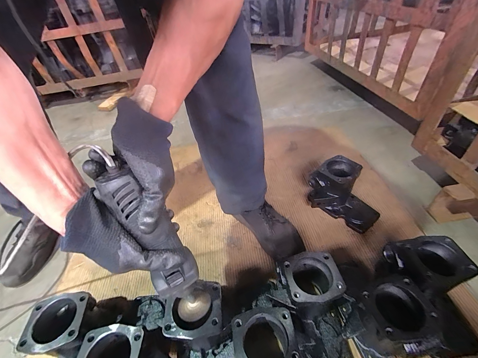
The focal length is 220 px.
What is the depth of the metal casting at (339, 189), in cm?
64.1
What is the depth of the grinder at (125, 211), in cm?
32.5
